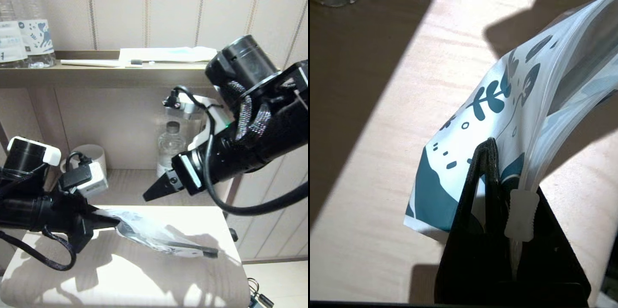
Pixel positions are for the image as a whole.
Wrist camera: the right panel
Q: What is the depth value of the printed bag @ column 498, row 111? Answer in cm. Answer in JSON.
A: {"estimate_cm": 13.0}
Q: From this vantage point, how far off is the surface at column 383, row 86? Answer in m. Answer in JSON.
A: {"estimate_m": 0.229}
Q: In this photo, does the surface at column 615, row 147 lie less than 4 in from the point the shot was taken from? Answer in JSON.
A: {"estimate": false}
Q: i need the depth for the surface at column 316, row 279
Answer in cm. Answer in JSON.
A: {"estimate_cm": 19.5}
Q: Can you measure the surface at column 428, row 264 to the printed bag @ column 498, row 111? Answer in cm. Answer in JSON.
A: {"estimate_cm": 12.1}
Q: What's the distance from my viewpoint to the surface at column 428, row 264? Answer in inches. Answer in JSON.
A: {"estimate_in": 7.5}
